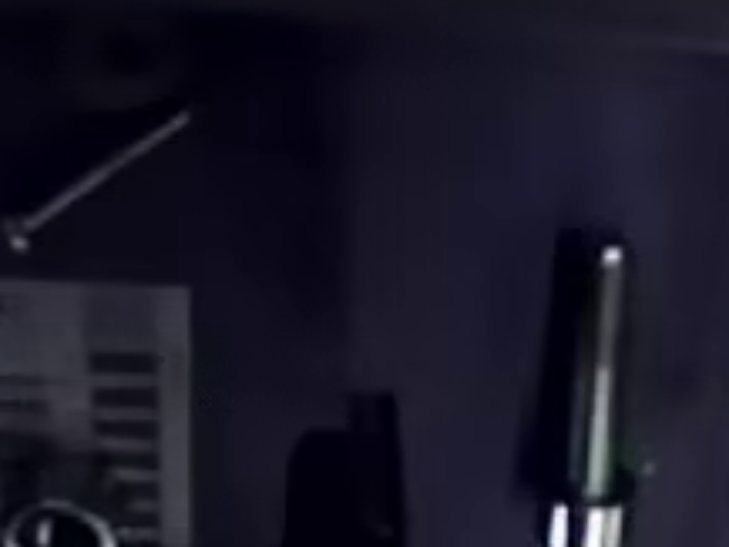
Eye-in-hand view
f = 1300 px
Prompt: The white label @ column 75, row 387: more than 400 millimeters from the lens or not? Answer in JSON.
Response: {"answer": false}

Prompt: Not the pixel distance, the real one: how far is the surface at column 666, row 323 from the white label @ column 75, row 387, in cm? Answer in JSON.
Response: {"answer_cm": 9.1}

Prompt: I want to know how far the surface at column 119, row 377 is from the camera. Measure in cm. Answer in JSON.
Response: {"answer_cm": 19.4}

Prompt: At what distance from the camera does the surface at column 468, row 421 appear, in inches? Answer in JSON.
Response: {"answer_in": 7.9}

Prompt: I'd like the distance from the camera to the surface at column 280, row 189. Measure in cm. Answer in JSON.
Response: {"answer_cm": 18.1}

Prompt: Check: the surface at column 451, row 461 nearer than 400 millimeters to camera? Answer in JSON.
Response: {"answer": true}

